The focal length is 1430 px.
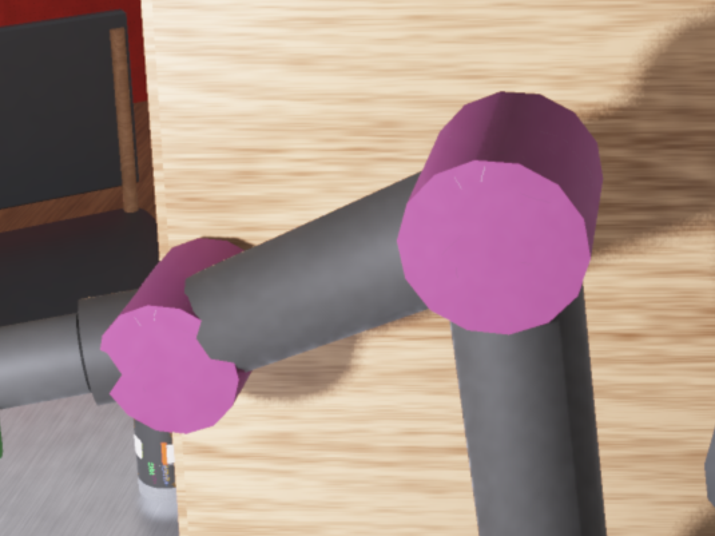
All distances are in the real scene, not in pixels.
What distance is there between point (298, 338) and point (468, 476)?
28.0 cm

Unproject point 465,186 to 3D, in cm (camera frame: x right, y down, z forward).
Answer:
(5.2, -3.9, 69.4)

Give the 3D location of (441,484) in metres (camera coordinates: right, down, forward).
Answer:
(0.063, 0.162, 1.080)

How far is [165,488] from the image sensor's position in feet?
3.991

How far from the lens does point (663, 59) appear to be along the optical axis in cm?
93.4

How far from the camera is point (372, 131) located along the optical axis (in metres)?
0.955

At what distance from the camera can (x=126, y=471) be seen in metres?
1.267

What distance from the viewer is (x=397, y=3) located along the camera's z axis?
0.916m

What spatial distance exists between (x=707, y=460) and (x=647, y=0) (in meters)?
0.392

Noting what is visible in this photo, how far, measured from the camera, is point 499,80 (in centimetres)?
94.0

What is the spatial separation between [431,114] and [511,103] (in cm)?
19.4

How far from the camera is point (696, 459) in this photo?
42.11 inches

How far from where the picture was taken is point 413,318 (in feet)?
3.338

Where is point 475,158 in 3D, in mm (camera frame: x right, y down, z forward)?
(56, -53, 690)

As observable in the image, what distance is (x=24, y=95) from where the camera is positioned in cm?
254.0
